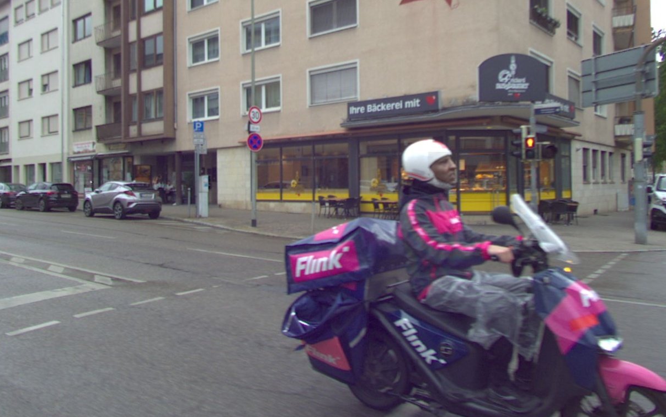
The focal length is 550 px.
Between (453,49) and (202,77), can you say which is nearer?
(453,49)

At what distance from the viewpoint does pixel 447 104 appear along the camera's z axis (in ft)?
61.9

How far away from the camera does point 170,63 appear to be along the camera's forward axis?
1094 inches

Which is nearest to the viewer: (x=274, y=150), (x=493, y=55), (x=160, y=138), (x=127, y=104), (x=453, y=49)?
(x=493, y=55)

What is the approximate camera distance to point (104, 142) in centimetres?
3151

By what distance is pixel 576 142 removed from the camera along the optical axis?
82.2ft

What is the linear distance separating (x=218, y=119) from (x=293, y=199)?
5978 millimetres

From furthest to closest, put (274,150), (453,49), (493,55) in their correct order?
(274,150) → (453,49) → (493,55)

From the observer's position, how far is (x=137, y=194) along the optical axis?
2118cm

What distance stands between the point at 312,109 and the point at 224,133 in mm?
5509

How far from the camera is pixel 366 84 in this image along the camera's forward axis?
2082 cm

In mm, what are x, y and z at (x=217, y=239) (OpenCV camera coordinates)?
(-3095, 821, 14502)

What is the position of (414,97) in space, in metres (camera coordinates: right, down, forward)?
(2.71, -3.66, 18.78)

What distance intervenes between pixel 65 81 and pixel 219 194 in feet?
56.0

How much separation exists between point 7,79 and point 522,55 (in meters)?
40.4

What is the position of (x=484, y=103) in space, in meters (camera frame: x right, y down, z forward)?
(4.39, -2.99, 16.38)

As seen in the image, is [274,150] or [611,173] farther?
[611,173]

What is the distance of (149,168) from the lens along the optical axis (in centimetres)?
3563

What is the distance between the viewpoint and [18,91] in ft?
131

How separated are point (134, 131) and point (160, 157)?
114 inches

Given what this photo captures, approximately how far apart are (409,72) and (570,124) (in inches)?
268

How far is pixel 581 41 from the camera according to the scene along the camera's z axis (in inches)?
1012

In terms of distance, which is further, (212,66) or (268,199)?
(212,66)
